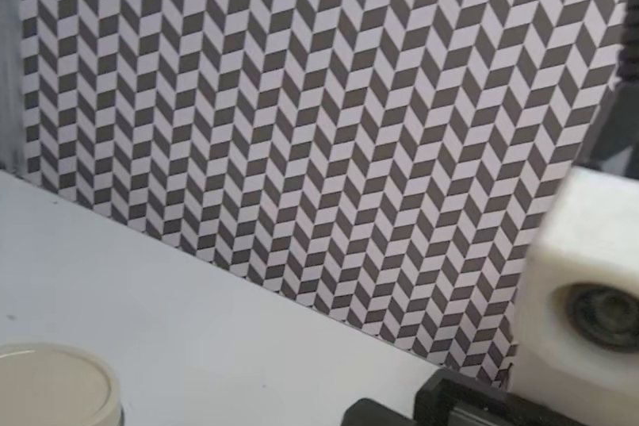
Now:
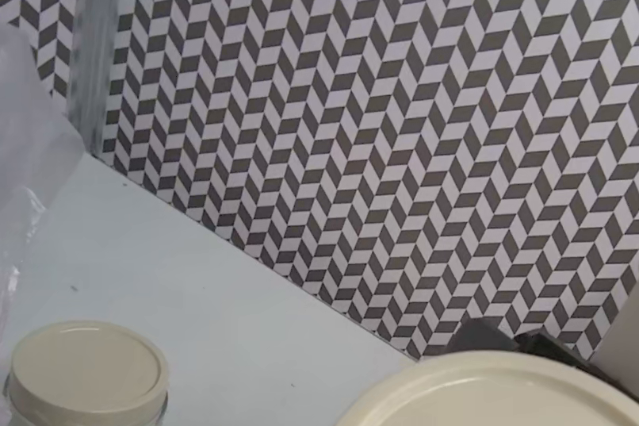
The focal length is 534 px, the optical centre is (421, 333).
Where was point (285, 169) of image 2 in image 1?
[227, 163]
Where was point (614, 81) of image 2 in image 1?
[557, 22]
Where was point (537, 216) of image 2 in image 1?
[496, 176]
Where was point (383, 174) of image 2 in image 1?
[330, 154]
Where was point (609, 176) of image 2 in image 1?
[564, 123]
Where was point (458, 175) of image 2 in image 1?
[409, 145]
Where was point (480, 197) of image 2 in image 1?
[435, 165]
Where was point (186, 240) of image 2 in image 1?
[130, 252]
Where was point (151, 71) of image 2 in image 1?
[66, 77]
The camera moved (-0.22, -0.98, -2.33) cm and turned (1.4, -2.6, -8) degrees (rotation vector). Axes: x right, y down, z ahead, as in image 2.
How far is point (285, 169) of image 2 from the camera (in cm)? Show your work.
Match in image 1: (227, 163)
Lens distortion: small, but non-square pixels can throw off triangulation
Depth ≈ 70.5 cm
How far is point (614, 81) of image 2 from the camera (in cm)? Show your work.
Match in image 1: (557, 22)
Lens distortion: small, but non-square pixels can throw off triangulation
Depth ≈ 56.8 cm
